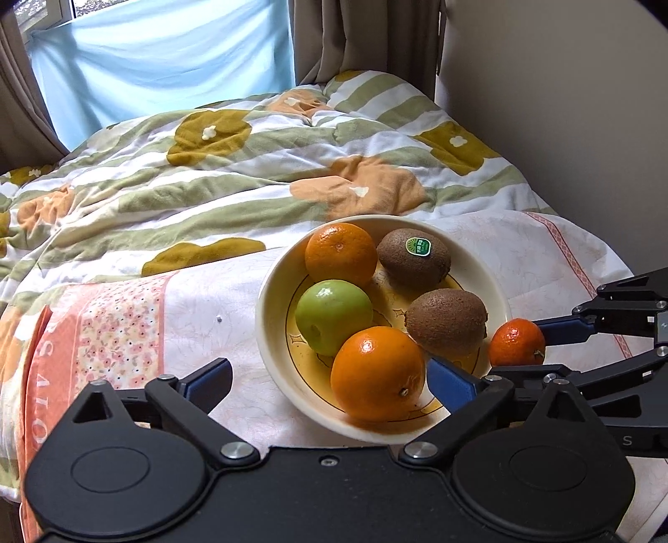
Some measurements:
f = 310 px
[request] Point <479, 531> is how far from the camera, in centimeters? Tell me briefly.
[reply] The distance between the lens and point <479, 531> is 3.7cm.
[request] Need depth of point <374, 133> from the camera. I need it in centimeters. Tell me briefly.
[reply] In this image, the depth of point <374, 133> is roughly 72.1cm.
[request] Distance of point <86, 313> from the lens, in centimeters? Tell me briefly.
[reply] Looking through the camera, point <86, 313> is about 26.0cm away.
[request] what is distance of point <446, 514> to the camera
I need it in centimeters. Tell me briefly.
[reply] The camera sees point <446, 514> at a depth of 4.2cm.
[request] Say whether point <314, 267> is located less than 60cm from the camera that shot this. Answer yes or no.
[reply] yes
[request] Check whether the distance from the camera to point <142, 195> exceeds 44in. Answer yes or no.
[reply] no
